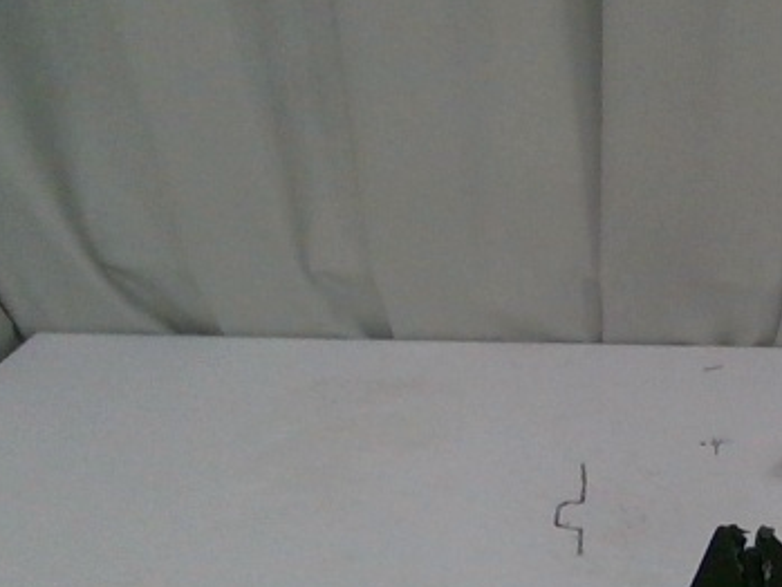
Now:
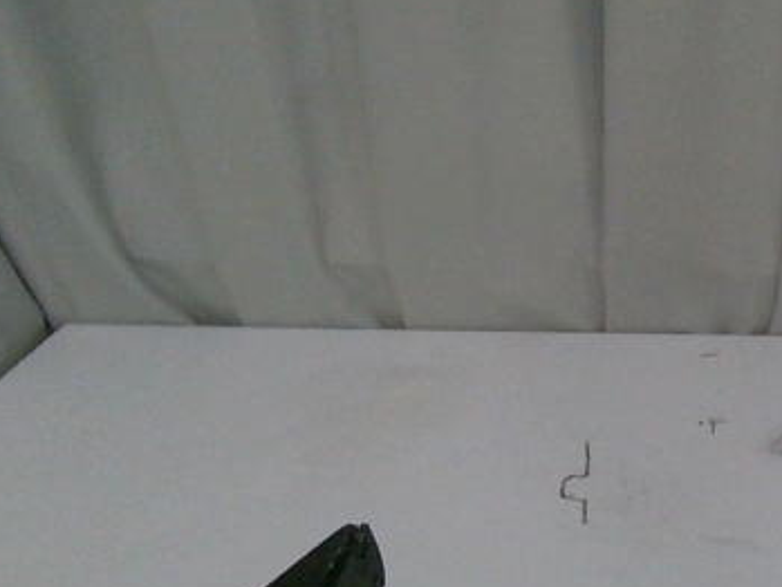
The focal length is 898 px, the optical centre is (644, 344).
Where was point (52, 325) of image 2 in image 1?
[22, 335]
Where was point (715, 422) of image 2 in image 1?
[719, 442]
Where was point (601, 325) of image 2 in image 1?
[599, 336]
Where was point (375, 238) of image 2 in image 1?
[360, 246]
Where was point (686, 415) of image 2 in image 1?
[688, 434]
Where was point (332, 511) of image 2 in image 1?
[312, 541]
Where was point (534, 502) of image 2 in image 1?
[526, 531]
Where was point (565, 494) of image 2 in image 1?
[560, 522]
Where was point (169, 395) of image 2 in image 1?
[142, 411]
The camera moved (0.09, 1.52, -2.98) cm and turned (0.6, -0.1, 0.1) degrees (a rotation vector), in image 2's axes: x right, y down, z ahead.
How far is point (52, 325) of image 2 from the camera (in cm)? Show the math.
Same point in image 1: (22, 335)
Lens distortion: too large to triangulate
Estimated depth ~ 64.8 cm
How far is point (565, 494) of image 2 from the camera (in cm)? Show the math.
Same point in image 1: (560, 522)
Lens distortion: small
With the camera's turn undone = (560, 522) rotated by (-0.6, 0.1, -0.1) degrees = (562, 532)
Shift in y = 532 - 494 = 38 px
Pixels from centre = 532 - 344 = 188 px
Depth = (focal length * move down - pixels from centre * move ahead) / shift = (898 * 1.52 - 188 * (-2.98)) / 38 = (1364.96 - (-560.24)) / 38 = 1925.2 / 38 = 50.7 cm
